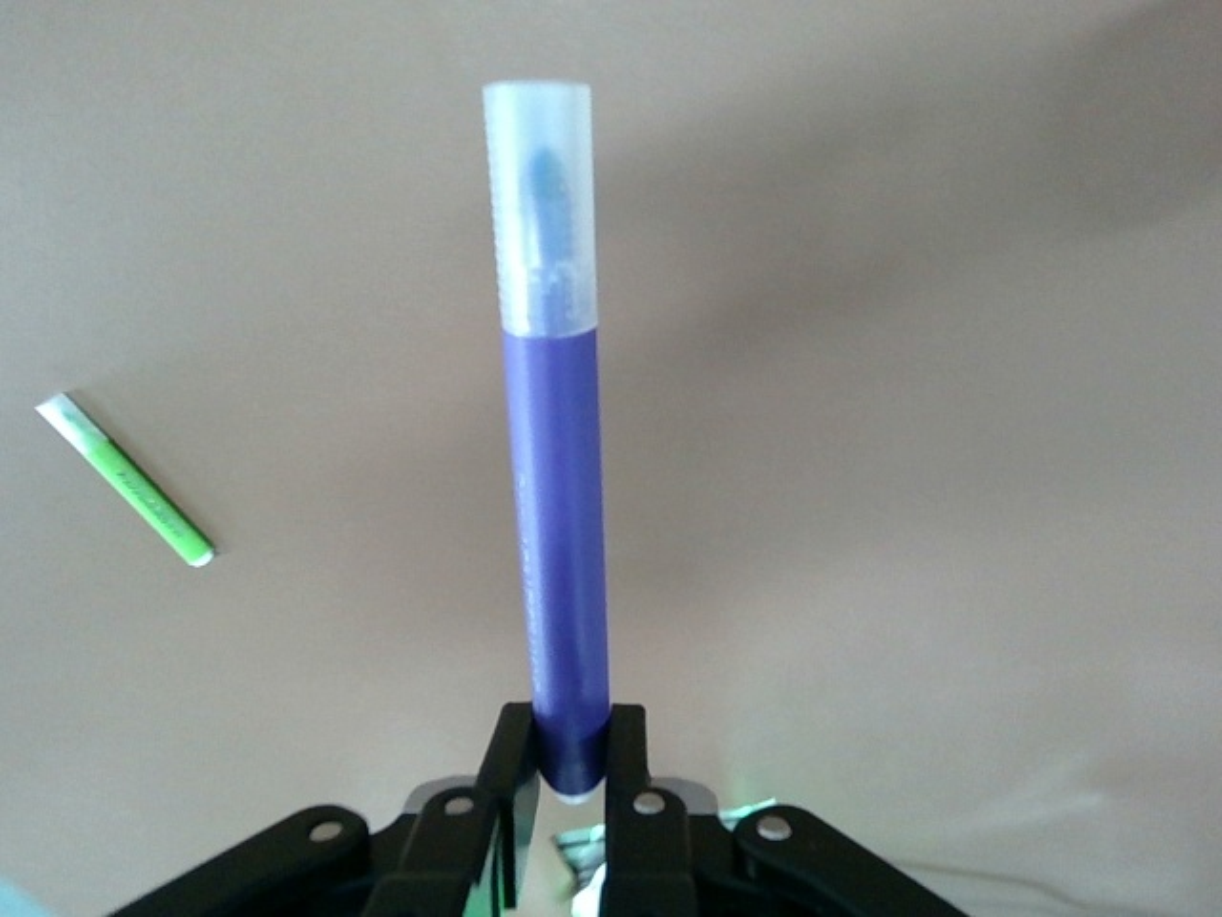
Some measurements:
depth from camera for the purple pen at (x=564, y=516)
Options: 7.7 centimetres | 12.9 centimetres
12.9 centimetres
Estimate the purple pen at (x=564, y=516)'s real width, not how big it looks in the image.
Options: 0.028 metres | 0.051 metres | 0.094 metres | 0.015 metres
0.015 metres
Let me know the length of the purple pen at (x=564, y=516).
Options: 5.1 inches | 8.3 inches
5.1 inches
